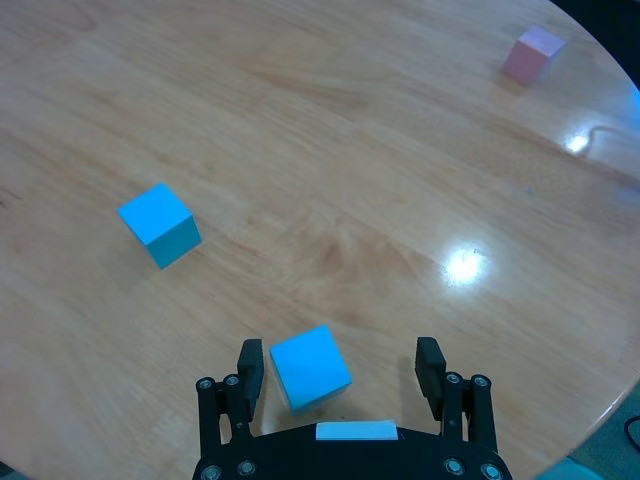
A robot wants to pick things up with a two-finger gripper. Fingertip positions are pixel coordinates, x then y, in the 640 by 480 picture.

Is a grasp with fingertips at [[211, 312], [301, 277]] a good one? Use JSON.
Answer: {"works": false, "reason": "misses"}

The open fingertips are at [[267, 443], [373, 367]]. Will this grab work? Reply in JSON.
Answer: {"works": true}

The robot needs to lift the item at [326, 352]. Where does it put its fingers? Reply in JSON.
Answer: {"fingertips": [[258, 397], [353, 353]]}

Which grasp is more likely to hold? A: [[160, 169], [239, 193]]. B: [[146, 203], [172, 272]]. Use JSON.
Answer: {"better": "B", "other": "misses"}

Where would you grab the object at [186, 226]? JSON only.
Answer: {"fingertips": [[125, 260], [201, 209]]}

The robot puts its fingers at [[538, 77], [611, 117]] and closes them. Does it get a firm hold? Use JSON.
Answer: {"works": false, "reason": "finger_hits_object"}

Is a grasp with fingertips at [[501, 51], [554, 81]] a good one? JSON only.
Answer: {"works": true}

